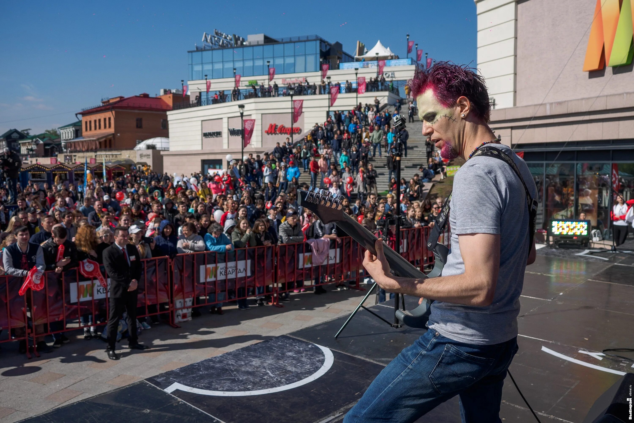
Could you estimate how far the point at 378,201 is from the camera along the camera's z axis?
1384cm

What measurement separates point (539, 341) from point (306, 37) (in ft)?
177

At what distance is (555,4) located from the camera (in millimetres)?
13602

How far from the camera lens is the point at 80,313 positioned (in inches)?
276

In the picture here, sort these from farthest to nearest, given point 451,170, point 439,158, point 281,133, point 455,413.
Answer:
1. point 281,133
2. point 439,158
3. point 451,170
4. point 455,413

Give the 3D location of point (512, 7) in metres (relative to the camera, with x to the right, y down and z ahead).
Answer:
(6.07, -6.34, 14.50)

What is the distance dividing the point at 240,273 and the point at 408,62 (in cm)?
4791

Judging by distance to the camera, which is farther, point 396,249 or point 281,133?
point 281,133

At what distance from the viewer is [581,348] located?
520 cm

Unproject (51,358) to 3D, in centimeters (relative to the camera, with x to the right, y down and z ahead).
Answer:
(-363, 201, 639)

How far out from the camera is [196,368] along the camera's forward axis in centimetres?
484

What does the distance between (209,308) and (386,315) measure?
3.81 m

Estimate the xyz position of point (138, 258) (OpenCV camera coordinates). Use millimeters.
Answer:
(-2653, 696, 6938)

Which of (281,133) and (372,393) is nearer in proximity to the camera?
(372,393)

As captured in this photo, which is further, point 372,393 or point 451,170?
point 451,170

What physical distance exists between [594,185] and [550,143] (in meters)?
1.78

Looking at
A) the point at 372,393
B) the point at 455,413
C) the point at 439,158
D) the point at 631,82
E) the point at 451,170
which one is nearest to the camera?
the point at 372,393

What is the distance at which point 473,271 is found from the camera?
163cm

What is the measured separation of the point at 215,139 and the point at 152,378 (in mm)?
43596

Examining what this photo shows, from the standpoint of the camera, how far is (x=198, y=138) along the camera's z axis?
4781cm

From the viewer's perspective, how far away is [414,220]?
12188 millimetres

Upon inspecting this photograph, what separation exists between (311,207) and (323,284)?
322 inches

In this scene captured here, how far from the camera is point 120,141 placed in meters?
66.4
